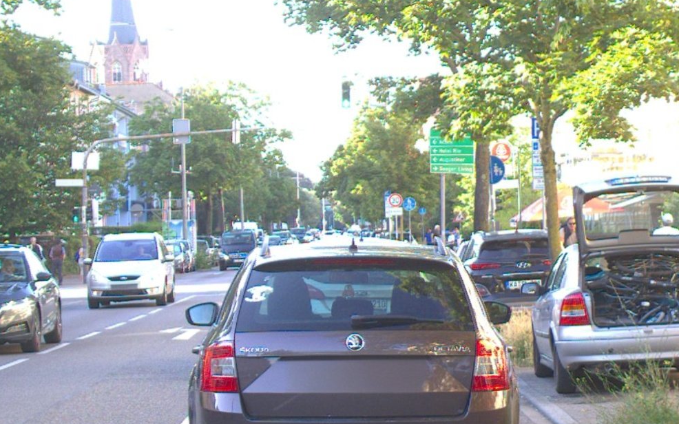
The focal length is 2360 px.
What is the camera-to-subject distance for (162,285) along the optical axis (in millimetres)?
54826

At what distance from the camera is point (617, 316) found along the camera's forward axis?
22.2m

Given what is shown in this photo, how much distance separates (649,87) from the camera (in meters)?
25.9

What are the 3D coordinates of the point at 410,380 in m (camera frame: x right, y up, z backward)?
(0.34, -0.82, -11.50)

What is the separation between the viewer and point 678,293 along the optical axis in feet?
73.9

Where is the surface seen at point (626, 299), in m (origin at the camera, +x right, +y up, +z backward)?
(2.71, -0.82, -22.23)

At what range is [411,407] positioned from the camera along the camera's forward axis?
37.6 ft

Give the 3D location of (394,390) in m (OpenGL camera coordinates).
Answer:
(0.27, -0.86, -11.46)

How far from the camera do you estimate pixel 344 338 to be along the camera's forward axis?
11.5m

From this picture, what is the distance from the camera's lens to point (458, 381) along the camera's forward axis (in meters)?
11.5

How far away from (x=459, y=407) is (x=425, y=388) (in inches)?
9.0

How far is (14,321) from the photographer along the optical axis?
1269 inches

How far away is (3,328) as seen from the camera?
3217cm
